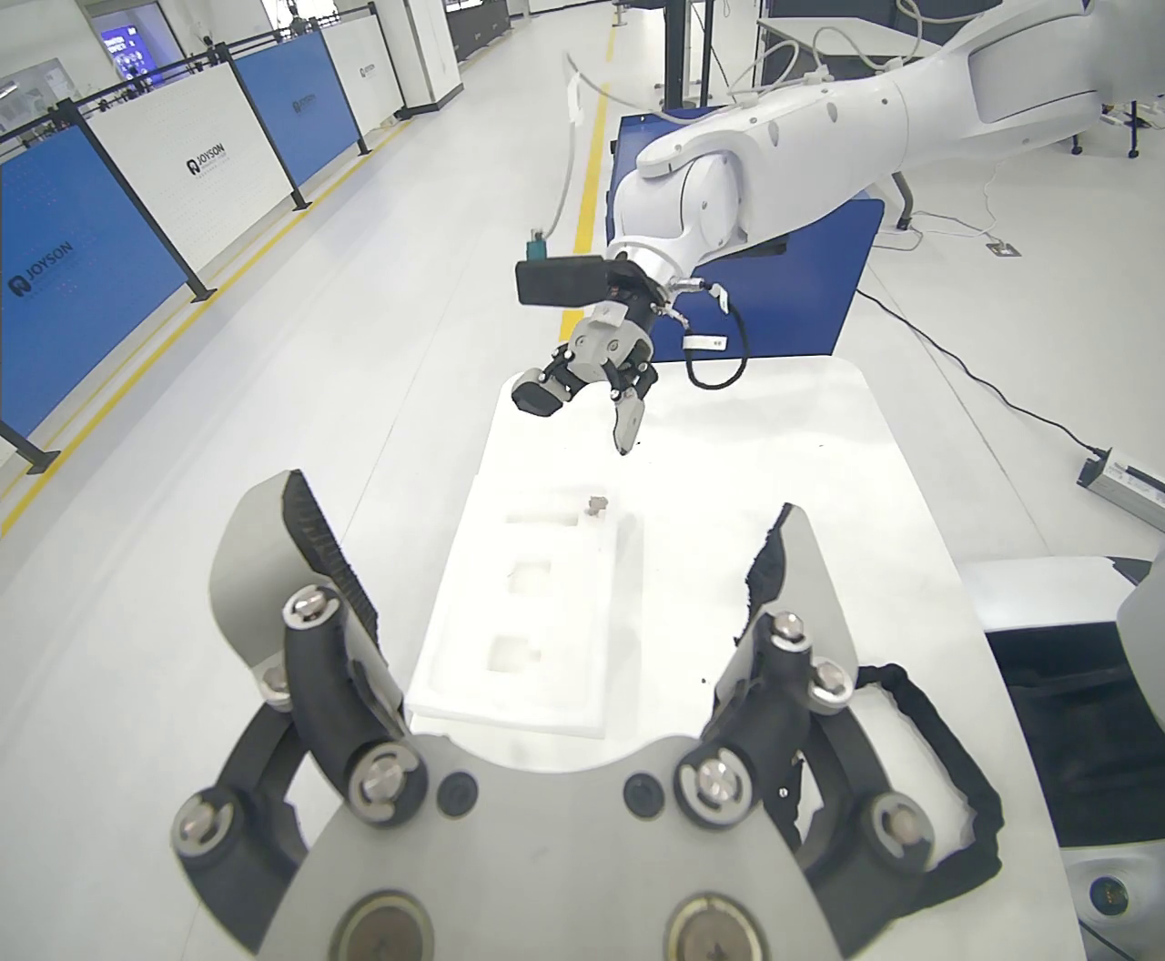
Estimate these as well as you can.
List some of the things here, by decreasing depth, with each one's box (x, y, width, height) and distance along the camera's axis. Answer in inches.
white partition panel: [322, 15, 82, 119]; 160.4 in
blue partition panel: [237, 32, 122, 153]; 132.2 in
white partition panel: [89, 66, 201, 204]; 102.9 in
white desk: [757, 17, 183, 41]; 68.0 in
blue partition panel: [609, 116, 275, 246]; 27.9 in
white desk: [413, 358, 670, 603]; 23.9 in
white foam tray: [406, 480, 212, 257]; 18.8 in

